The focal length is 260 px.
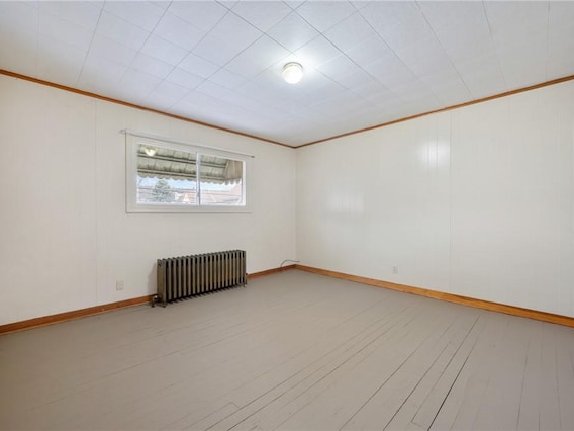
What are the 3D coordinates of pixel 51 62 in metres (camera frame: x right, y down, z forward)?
(-2.21, -1.43, 2.47)

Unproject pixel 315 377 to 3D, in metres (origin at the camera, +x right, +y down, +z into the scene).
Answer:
(0.21, 1.16, 1.90)

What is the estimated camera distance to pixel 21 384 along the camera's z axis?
71.0 inches

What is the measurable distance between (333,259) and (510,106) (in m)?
3.30

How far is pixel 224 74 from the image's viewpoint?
2.68m

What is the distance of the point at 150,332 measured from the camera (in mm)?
2638

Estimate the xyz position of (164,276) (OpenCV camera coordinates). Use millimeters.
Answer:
(-1594, 794, 3434)

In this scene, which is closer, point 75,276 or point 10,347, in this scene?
point 10,347

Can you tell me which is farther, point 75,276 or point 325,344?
point 75,276

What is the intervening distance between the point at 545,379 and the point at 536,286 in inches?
57.4

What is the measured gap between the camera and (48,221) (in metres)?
2.84

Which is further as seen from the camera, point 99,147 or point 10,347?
point 99,147

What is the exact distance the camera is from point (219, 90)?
3.04 metres

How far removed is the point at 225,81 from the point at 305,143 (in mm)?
2743

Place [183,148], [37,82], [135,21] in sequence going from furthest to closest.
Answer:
[183,148] → [37,82] → [135,21]

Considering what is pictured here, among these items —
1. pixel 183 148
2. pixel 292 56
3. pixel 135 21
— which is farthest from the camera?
pixel 183 148

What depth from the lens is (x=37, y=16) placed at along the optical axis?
6.26 ft

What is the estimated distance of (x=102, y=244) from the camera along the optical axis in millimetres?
3192

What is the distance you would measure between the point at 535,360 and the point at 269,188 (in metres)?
4.18

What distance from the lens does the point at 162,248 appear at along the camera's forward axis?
3.71 meters

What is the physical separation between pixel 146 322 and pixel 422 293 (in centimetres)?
361

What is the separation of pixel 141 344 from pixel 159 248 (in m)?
1.55

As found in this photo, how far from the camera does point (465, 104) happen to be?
11.2 ft
